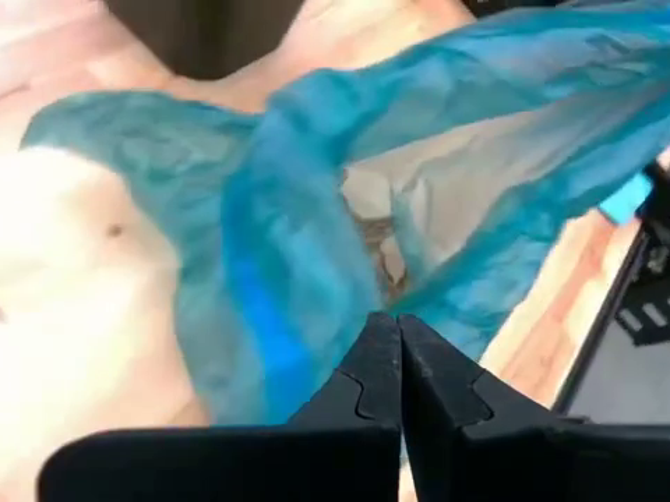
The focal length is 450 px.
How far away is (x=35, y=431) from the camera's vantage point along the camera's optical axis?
0.982ft

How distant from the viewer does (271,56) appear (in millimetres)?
483

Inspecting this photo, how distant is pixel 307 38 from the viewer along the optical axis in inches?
20.17

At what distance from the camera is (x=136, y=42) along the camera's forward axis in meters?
0.429

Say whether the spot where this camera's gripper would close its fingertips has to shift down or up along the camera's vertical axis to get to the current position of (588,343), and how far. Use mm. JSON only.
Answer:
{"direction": "down", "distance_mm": 87}

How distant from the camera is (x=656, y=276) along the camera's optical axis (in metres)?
0.686

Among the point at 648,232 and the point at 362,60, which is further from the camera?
the point at 648,232

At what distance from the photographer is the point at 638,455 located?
3.4cm

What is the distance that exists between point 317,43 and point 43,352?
0.405 metres

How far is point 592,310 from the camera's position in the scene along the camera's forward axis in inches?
20.74

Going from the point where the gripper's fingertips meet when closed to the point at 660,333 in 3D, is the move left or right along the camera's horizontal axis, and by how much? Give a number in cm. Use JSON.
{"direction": "right", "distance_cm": 53.6}

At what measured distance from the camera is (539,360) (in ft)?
1.548

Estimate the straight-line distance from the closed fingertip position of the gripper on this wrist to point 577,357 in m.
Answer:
0.470

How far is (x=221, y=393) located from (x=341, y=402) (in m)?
0.292

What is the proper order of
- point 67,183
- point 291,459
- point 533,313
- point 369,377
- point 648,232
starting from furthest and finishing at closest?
point 648,232, point 533,313, point 67,183, point 369,377, point 291,459

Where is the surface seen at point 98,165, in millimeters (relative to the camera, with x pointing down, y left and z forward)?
(-70, 191, 376)

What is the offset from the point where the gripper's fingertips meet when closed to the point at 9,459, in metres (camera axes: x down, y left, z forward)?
(0.110, 0.219, 0.180)

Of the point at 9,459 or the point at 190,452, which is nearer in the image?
the point at 190,452

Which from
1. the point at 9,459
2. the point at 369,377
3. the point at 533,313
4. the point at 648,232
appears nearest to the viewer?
the point at 369,377

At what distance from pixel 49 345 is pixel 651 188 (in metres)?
0.735

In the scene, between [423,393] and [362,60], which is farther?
[362,60]

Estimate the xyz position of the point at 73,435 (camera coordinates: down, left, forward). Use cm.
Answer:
(12.3, 17.3, 30.5)

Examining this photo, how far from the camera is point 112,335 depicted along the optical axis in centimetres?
33.5

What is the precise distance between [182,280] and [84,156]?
0.128 m

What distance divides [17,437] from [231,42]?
0.335m

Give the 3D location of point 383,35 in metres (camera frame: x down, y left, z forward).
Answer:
(-0.268, -0.060, 0.561)
